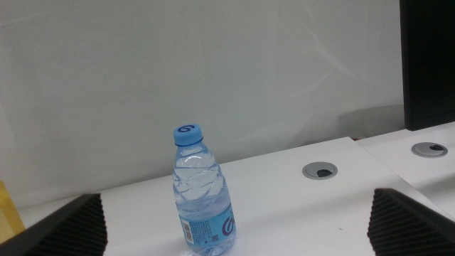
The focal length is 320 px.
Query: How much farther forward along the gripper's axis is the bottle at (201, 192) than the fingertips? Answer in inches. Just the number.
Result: 8.8
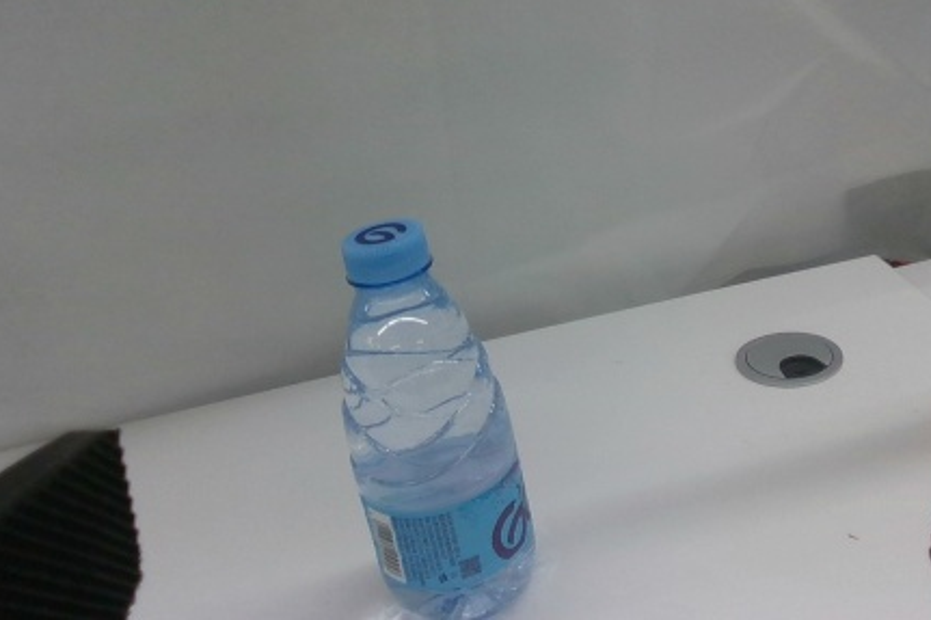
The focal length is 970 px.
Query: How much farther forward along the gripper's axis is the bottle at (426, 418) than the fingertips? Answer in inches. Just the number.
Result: 8.8
